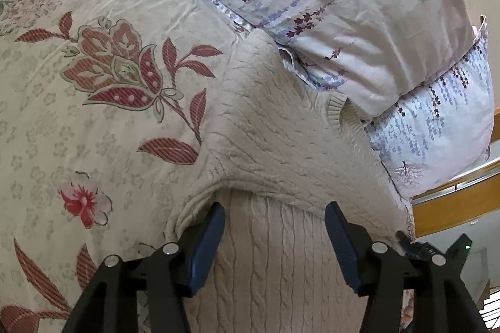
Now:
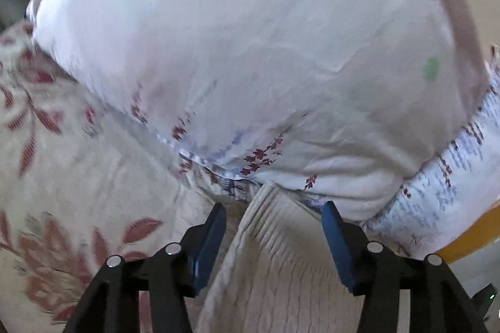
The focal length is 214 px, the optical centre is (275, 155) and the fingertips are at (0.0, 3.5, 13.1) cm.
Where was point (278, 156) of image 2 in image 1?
[319, 22]
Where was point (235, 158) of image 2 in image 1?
[287, 19]
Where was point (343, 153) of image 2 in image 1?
[362, 35]
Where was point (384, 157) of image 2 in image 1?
[390, 48]
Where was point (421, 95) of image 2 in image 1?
[415, 7]
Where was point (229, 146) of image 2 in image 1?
[287, 7]
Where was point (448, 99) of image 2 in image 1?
[436, 23]
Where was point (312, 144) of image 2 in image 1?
[342, 20]
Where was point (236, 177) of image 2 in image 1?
[281, 41]
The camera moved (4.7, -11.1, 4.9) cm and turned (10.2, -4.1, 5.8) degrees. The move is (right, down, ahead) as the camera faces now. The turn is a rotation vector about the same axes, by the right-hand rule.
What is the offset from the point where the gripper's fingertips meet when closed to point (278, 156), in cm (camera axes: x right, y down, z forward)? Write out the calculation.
Same point in image 1: (319, 22)
Lens distortion: too large to triangulate
Depth ≈ 16.5 cm
Right of the camera = (x − centre x) × depth / focal length = (278 − 275) × 16.5 / 214 = 0.2 cm
Down from the camera = (y − centre y) × depth / focal length = (156 − 155) × 16.5 / 214 = 0.1 cm
Offset = (right, down, depth) − fingertips = (0.2, 0.1, 16.5) − (0.0, 3.5, 13.1) = (0.2, -3.4, 3.4) cm
Between the fingers? no
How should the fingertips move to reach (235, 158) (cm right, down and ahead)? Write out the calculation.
Same point in image 1: (287, 19)
Lens distortion: too large to triangulate
Depth ≈ 16.9 cm
Right of the camera = (x − centre x) × depth / focal length = (235 − 275) × 16.9 / 214 = -3.2 cm
Down from the camera = (y − centre y) × depth / focal length = (158 − 155) × 16.9 / 214 = 0.2 cm
Offset = (right, down, depth) − fingertips = (-3.2, 0.2, 16.9) − (0.0, 3.5, 13.1) = (-3.2, -3.3, 3.8) cm
Between the fingers? no
